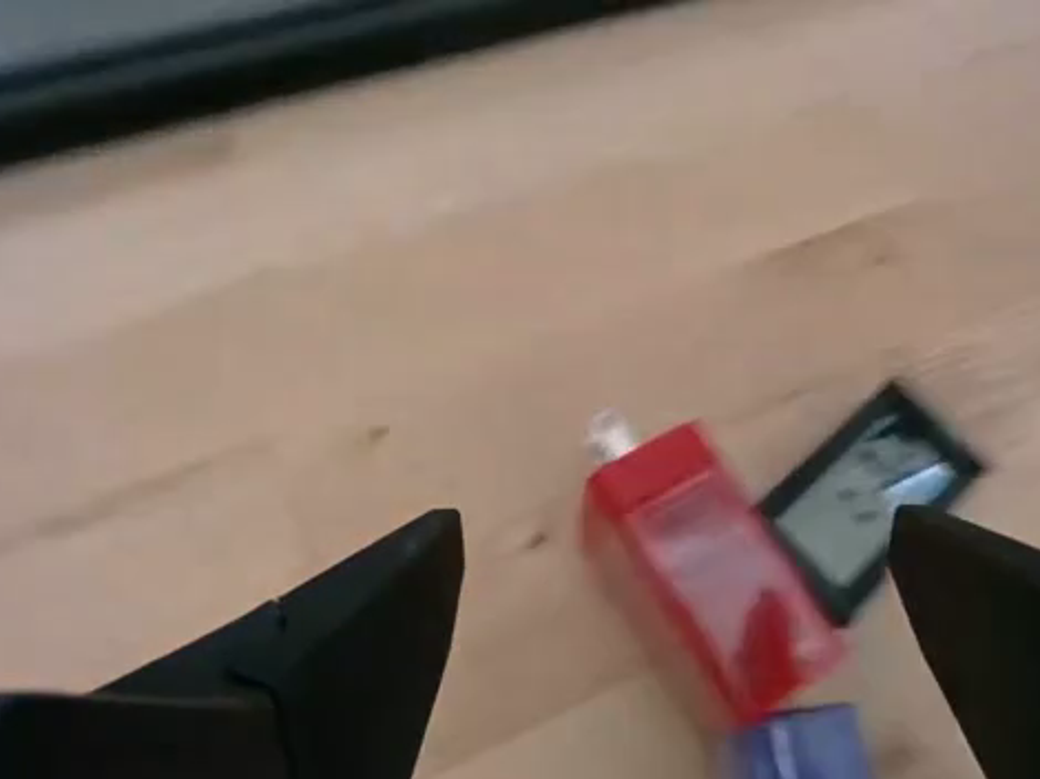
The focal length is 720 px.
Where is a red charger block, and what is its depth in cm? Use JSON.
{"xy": [702, 578], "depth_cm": 13.8}
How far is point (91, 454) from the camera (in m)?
0.179
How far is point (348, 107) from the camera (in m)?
0.229
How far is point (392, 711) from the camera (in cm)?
8.1
